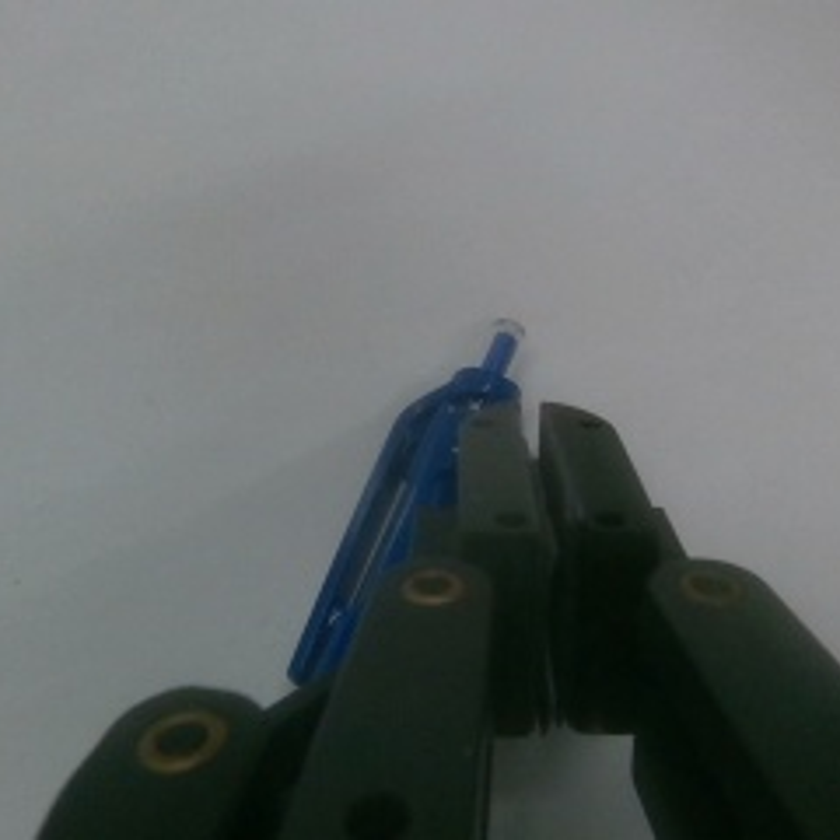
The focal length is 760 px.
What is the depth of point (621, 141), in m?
0.149
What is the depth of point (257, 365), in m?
0.120
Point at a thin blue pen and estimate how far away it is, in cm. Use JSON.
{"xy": [404, 509], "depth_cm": 9.8}
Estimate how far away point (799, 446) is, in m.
0.124
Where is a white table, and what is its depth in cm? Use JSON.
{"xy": [64, 211], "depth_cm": 12.8}
